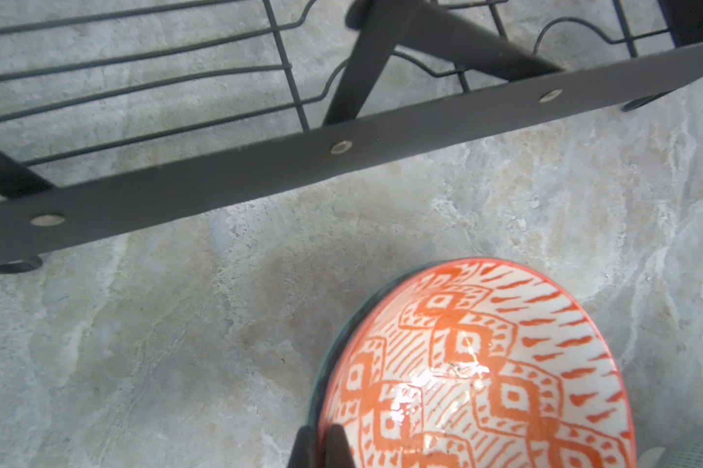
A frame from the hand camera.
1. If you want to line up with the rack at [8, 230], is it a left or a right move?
left
